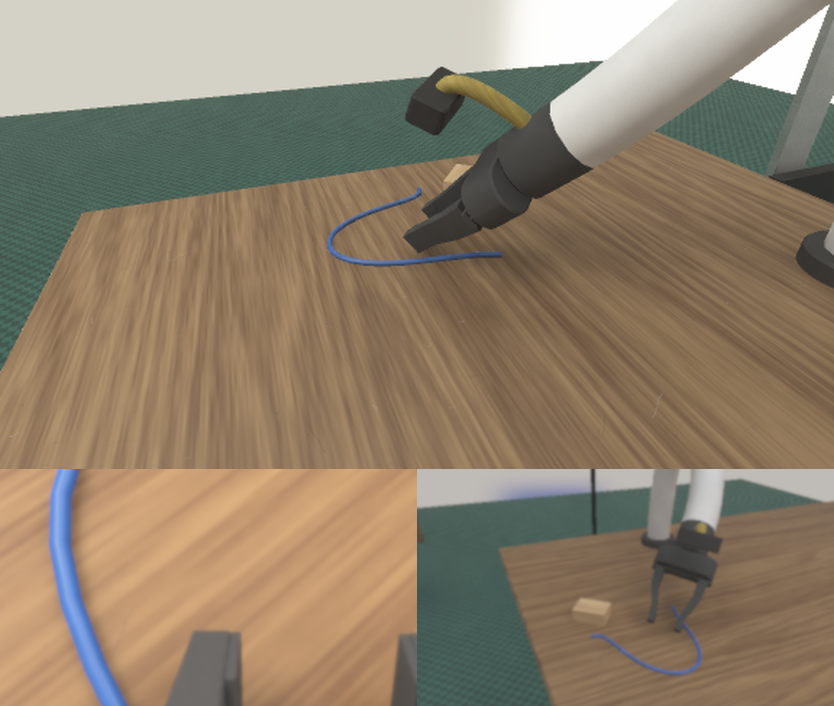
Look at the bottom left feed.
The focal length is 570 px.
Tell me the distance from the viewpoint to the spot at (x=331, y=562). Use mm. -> 155 millimetres
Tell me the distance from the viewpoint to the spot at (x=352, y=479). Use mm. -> 164 millimetres
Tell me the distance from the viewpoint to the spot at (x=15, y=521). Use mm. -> 153 millimetres
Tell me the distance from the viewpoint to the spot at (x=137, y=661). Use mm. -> 143 millimetres
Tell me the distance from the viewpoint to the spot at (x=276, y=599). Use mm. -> 151 millimetres
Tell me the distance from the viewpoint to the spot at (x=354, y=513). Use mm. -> 161 millimetres
